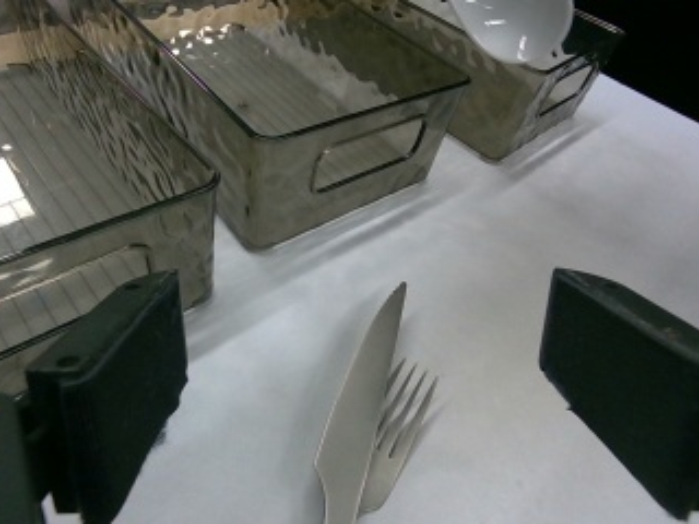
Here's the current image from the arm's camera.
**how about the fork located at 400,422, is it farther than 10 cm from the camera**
Yes.

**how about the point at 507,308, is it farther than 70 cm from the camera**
No.

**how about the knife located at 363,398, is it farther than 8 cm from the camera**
Yes.

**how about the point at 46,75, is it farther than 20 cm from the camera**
Yes.

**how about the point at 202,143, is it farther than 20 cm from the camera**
Yes.

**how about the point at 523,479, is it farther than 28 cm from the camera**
No.

